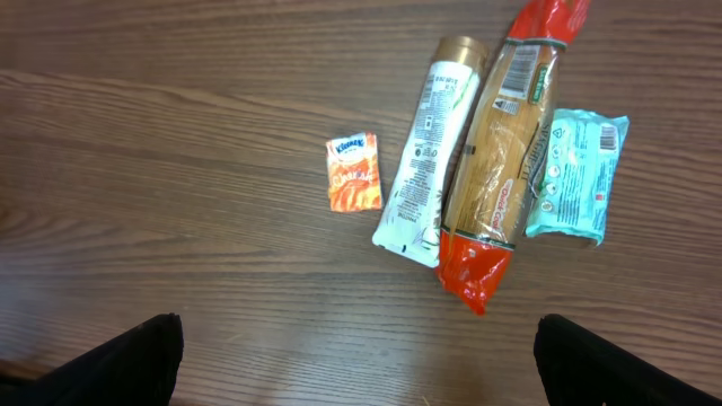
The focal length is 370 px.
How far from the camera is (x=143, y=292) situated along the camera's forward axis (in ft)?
1.378

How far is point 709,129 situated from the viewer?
35.3 centimetres

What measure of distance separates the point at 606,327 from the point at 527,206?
17.0 cm

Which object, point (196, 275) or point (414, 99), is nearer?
point (414, 99)

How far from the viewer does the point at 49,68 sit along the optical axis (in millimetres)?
409

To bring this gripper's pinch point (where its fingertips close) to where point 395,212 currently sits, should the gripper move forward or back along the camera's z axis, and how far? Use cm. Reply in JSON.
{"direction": "forward", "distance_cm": 26.5}

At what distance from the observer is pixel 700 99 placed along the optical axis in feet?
1.154

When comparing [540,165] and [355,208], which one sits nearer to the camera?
[540,165]

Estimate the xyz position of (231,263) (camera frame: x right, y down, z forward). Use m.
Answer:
(-0.140, 0.069, 0.407)

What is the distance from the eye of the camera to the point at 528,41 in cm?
30.9

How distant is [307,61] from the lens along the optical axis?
0.384 m

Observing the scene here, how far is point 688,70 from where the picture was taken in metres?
0.351

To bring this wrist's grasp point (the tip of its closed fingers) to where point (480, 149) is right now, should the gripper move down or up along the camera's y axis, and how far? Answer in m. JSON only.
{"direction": "up", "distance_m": 0.082}

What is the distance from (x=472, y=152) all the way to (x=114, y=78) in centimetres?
39.3

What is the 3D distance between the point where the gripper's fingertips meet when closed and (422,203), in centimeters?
25.1

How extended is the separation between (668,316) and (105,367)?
479mm

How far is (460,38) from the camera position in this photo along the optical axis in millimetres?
327

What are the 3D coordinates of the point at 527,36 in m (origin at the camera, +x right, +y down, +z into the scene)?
(0.145, -0.141, 0.310)

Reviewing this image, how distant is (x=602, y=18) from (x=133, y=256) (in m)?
0.557

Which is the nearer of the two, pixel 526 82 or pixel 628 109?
pixel 526 82

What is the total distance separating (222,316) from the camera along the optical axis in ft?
1.354

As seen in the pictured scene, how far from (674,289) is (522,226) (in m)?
0.188

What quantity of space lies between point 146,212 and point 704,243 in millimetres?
587

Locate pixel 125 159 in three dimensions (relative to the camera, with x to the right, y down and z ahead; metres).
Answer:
(-0.261, -0.047, 0.409)

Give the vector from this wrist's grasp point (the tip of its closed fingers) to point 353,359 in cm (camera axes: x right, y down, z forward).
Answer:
(-0.4, 13.9, 30.7)
